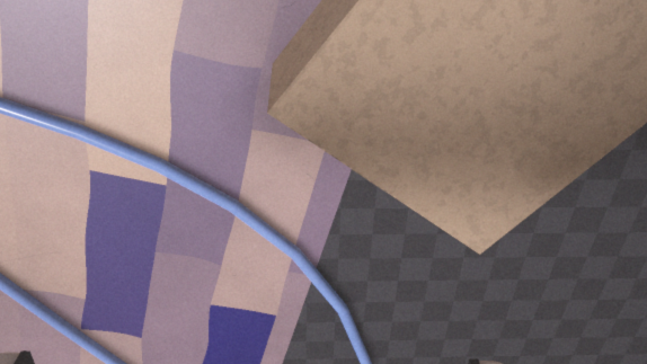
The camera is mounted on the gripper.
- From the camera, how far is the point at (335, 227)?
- Depth: 9.2 in.
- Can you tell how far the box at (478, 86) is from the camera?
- Depth: 6.0 in.
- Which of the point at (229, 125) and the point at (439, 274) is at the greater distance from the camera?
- The point at (439, 274).
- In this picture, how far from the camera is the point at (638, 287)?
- The point at (638, 287) sits about 10.4 in away.
